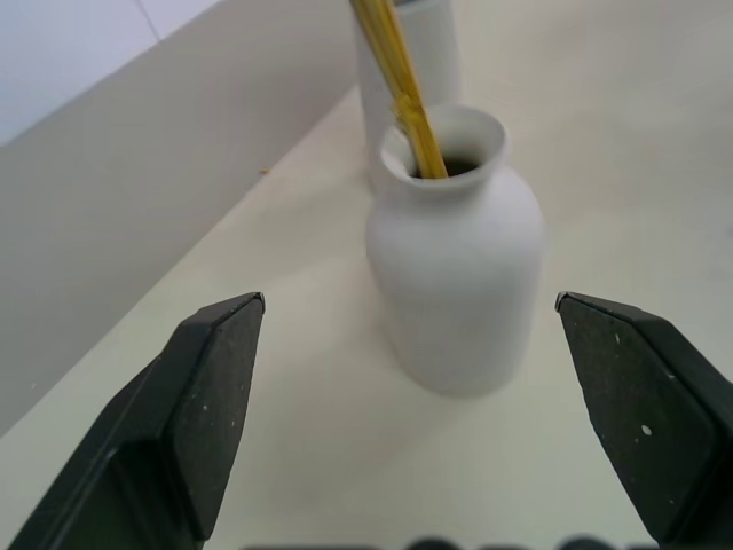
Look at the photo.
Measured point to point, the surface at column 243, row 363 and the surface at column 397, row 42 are 11.2 centimetres apart.
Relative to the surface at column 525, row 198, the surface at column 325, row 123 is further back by 24.9 centimetres.
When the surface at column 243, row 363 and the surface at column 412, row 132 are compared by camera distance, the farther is the surface at column 412, row 132.
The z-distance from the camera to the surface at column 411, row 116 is 15.7 centimetres.
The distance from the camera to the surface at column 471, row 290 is 17.0 centimetres.
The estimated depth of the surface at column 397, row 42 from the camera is 14.3 centimetres.
